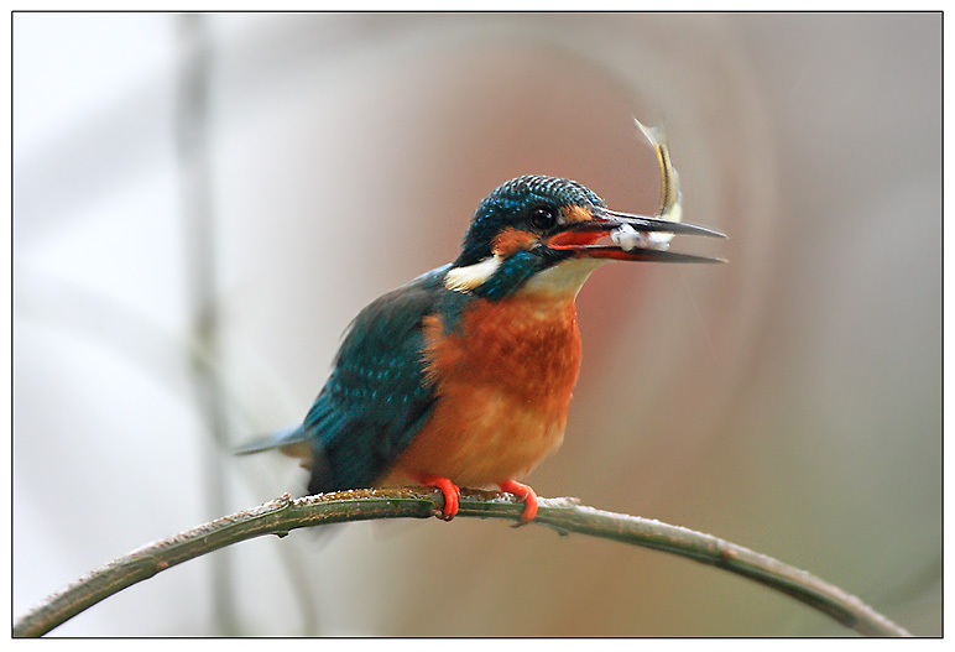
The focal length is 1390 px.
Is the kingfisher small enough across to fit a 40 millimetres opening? No.
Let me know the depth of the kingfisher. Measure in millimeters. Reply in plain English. The camera sees the kingfisher at a depth of 373 millimetres.
